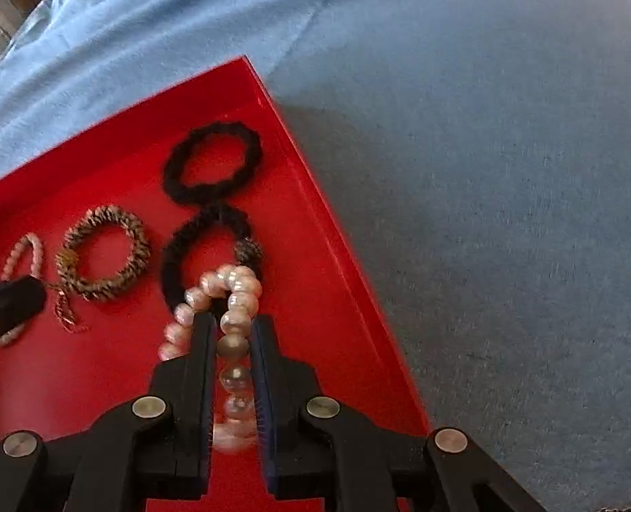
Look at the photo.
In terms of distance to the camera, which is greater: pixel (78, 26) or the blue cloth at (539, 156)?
pixel (78, 26)
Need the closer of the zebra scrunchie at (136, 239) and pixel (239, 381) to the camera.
pixel (239, 381)
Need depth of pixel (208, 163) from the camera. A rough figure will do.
~22cm
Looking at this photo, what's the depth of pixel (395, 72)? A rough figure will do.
~24cm
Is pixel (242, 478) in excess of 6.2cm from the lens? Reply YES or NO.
YES
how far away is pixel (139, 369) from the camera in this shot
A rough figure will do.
~17cm
